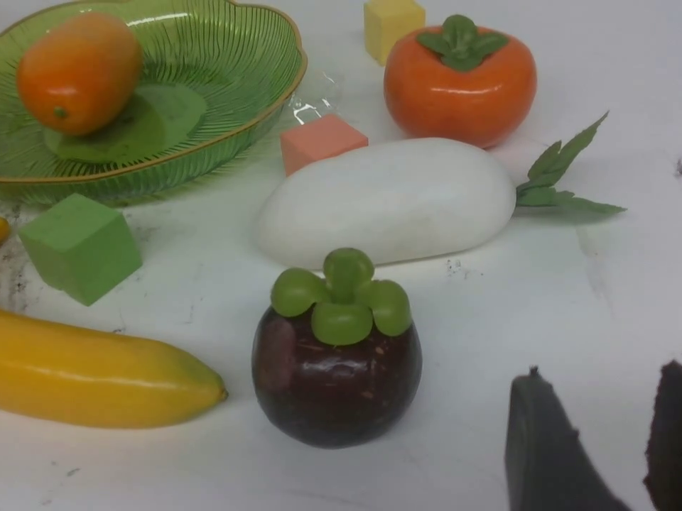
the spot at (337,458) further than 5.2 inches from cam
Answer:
Yes
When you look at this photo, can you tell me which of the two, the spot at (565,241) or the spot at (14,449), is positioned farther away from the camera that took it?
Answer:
The spot at (565,241)
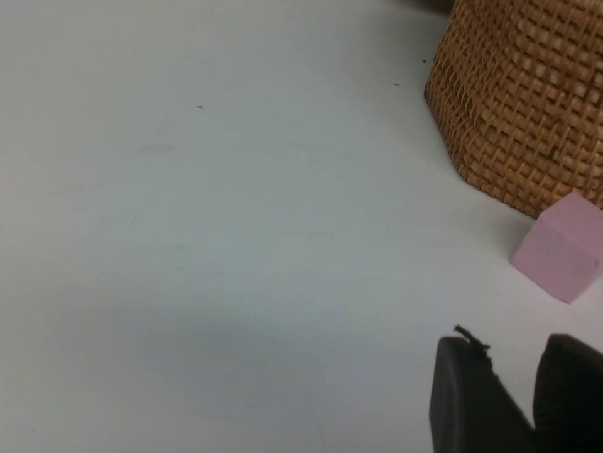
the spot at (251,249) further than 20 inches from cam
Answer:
No
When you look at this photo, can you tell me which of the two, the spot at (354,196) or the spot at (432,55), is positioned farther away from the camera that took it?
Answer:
The spot at (432,55)
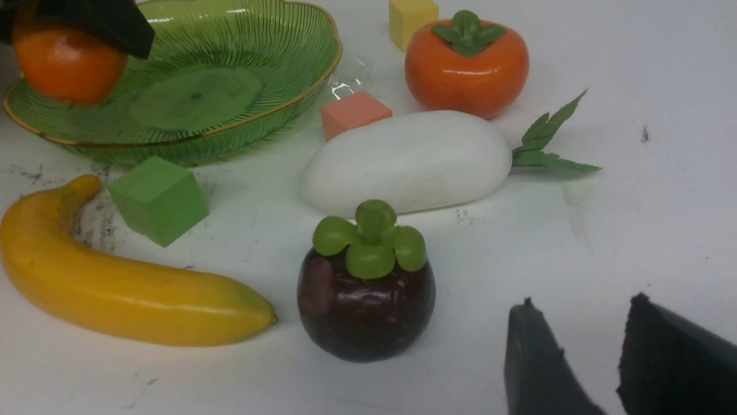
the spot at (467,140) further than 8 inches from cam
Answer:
Yes
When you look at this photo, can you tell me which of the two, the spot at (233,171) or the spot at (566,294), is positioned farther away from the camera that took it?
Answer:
The spot at (233,171)
